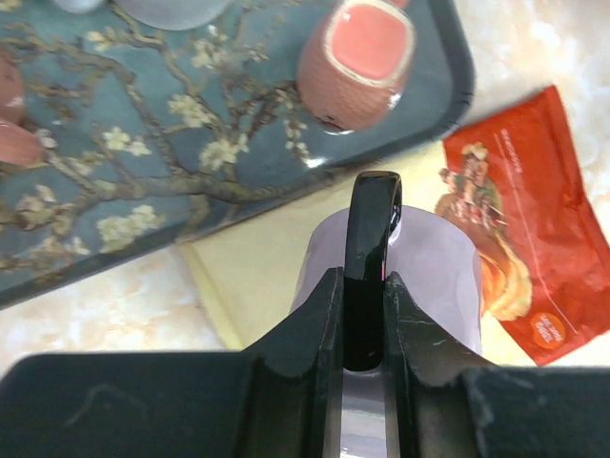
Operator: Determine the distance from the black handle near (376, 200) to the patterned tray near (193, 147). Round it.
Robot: 8 in.
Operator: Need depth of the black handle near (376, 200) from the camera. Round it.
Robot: 5 in.
